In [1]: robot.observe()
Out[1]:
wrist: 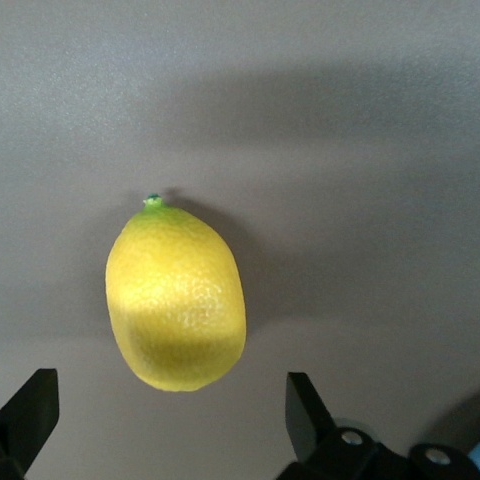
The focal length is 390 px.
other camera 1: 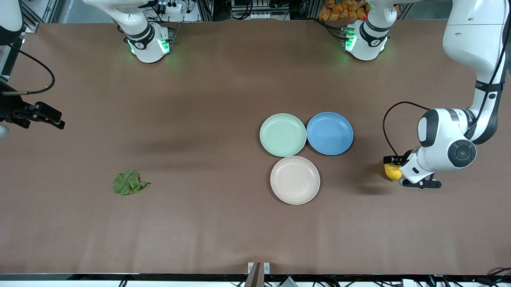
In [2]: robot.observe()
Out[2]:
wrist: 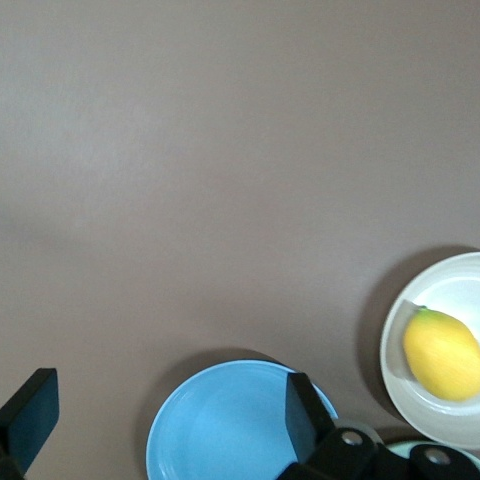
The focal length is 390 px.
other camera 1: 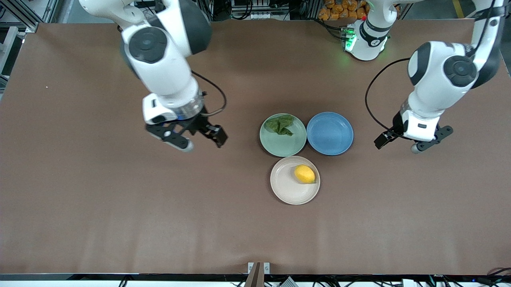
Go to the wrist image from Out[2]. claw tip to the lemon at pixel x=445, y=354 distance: 303mm.
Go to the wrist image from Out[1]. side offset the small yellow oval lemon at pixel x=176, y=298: Right 2mm.
